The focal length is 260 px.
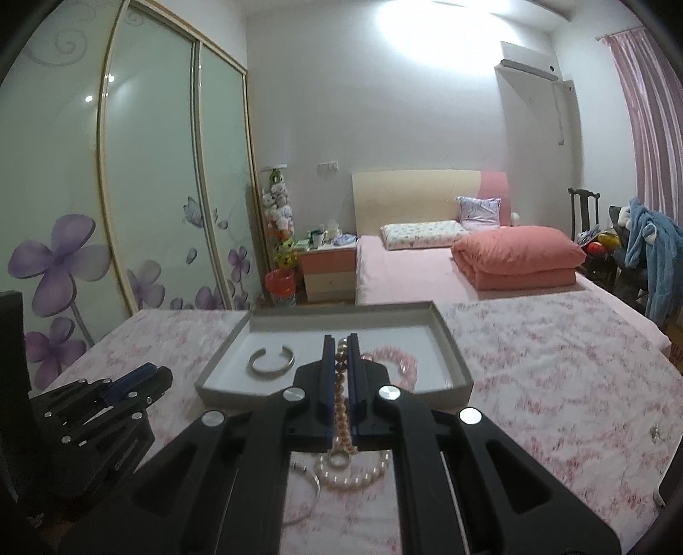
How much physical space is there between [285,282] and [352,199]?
0.930m

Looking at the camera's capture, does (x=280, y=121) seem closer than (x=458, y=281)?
No

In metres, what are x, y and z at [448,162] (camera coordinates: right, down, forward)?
(0.972, -1.046, 2.055)

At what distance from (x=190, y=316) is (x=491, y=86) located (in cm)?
293.2

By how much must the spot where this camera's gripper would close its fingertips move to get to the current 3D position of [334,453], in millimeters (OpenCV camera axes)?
(-6, 134, 87)

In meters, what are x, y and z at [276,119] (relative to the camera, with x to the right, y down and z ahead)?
(-0.585, -1.454, 2.036)

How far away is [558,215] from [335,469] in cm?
315.0

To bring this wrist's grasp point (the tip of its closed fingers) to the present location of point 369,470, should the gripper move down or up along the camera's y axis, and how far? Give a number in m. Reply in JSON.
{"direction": "down", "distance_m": 0.140}

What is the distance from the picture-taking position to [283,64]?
1828mm

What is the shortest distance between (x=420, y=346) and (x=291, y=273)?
189.7cm

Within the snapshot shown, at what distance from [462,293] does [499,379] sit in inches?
38.35

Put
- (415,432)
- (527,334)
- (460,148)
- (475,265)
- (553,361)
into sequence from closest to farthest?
(415,432)
(553,361)
(527,334)
(475,265)
(460,148)

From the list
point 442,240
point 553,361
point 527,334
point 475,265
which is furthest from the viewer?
point 442,240

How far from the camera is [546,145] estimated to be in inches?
72.49

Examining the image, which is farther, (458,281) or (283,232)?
(283,232)

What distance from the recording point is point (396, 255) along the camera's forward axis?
1.740 m

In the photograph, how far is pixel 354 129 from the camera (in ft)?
6.679

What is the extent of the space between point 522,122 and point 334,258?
2.368m

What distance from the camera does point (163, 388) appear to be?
0.151 meters

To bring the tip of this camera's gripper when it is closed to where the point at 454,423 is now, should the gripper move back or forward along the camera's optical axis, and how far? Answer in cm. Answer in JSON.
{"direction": "back", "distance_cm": 6.3}

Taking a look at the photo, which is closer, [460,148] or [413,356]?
[413,356]

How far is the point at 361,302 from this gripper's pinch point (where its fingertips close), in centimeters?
110.4

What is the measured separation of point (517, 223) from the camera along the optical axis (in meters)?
2.033

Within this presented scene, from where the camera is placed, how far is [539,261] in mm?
1016

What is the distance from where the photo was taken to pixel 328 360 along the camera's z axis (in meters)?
0.102

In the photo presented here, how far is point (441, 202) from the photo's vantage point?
2.115m

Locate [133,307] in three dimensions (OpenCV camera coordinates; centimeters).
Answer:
(-85.6, 11.9, 83.2)
